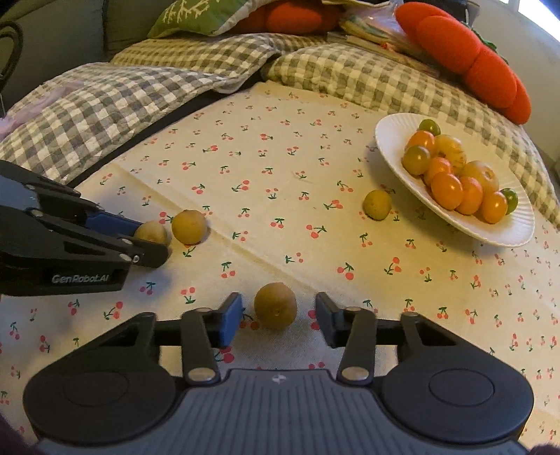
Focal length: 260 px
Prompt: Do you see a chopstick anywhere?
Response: No

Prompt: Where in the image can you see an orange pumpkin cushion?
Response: 466,60

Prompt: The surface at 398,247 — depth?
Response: ~21 cm

